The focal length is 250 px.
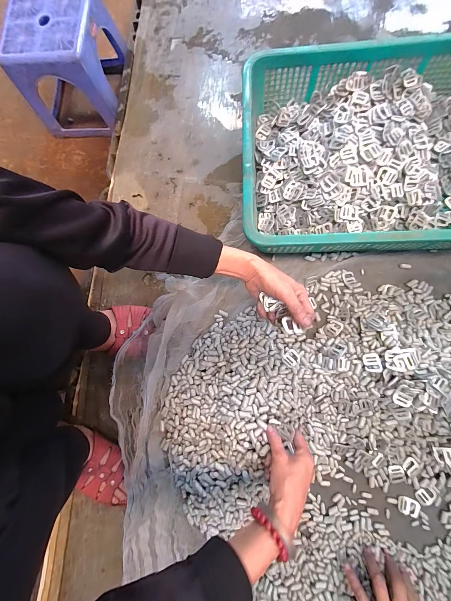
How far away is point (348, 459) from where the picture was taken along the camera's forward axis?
455 millimetres

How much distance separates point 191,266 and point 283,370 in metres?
0.25

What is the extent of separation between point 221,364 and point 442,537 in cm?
47.9

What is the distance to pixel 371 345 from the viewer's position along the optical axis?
441mm

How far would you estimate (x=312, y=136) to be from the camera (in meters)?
0.48

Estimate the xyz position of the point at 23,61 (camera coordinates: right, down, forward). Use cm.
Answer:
(-47.7, -56.5, 58.9)

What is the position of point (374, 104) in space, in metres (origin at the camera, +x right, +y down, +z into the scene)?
(0.281, -0.369, 0.469)

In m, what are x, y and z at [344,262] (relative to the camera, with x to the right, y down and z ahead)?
(0.240, -0.077, 0.503)

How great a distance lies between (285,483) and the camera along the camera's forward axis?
1.092ft

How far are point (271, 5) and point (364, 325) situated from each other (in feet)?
2.82

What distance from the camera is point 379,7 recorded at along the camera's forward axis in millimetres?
669

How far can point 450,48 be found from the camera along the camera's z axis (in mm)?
454

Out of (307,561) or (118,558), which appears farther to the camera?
(118,558)

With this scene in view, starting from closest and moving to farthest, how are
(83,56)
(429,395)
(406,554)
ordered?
(429,395) < (406,554) < (83,56)

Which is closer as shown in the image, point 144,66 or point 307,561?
point 307,561

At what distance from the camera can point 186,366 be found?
0.49 m

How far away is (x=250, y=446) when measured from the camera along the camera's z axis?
0.42 m

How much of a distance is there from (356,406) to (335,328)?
142mm

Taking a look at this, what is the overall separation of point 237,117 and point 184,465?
763 mm

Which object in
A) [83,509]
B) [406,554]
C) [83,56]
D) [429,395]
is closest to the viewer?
[429,395]

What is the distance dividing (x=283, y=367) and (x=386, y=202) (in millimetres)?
366

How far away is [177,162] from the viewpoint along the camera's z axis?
0.57m

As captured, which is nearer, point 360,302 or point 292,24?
point 360,302
